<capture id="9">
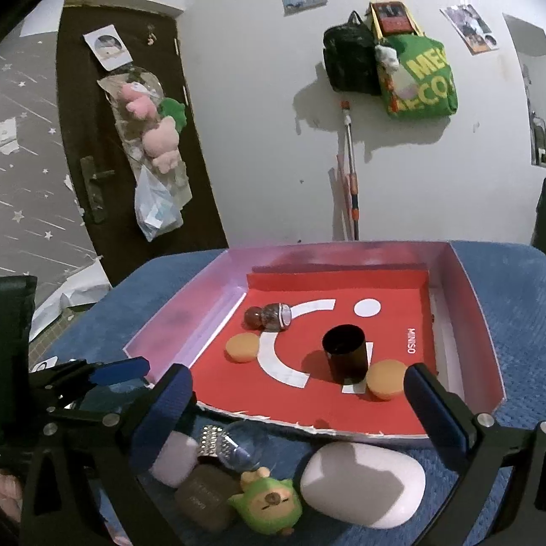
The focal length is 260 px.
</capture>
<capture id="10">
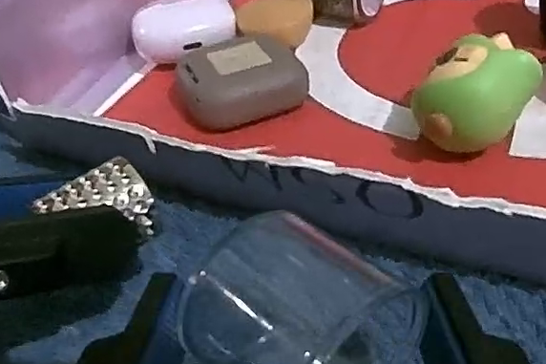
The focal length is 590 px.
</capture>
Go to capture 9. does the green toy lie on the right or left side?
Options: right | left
left
